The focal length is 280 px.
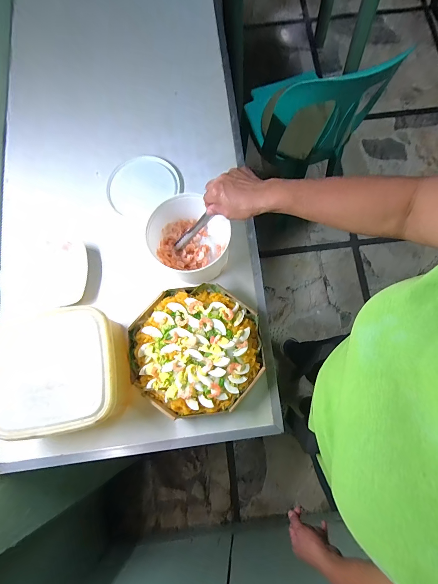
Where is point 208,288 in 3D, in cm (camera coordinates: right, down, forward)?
(-1.5, 0.2, 59.2)

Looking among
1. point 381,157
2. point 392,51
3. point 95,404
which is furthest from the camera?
point 392,51

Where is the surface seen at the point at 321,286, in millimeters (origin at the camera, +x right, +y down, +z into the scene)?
(501, -9, 1323)

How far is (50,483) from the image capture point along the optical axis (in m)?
0.627

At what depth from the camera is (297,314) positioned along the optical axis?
1.290 metres

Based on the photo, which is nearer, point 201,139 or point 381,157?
point 201,139

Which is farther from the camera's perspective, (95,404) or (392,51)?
(392,51)

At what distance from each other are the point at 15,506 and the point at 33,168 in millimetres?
764

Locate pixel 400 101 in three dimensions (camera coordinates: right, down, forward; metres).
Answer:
(0.992, -1.002, 1.570)

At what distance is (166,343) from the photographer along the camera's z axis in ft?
1.790

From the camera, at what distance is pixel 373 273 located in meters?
1.283

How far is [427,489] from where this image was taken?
157 mm

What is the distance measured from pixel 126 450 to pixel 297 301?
38.97 inches

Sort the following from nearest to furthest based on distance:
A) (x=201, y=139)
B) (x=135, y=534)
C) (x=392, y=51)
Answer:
(x=201, y=139) < (x=135, y=534) < (x=392, y=51)

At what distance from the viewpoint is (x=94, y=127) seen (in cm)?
81.0

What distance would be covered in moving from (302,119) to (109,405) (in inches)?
44.32

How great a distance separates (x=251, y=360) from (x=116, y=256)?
0.395 meters

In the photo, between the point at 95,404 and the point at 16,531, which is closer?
the point at 95,404

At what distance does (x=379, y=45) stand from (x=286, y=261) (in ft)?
4.490

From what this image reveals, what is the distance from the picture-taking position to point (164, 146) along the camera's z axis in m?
0.752

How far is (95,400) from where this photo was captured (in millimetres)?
478

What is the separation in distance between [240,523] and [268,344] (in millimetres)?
724
